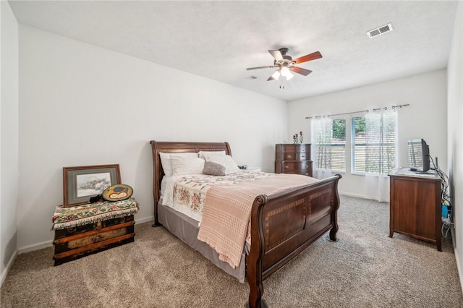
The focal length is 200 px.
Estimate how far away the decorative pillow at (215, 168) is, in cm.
330.7
